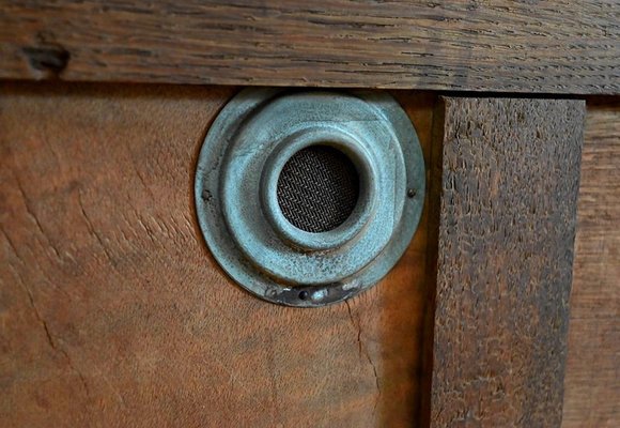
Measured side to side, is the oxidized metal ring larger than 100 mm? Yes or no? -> No
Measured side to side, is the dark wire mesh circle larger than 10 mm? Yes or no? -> Yes
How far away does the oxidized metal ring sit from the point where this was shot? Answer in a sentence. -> Along the camera's viewing axis, the oxidized metal ring is 313 mm out.
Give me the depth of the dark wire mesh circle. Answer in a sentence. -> Seen from the camera, the dark wire mesh circle lies at a depth of 320 mm.
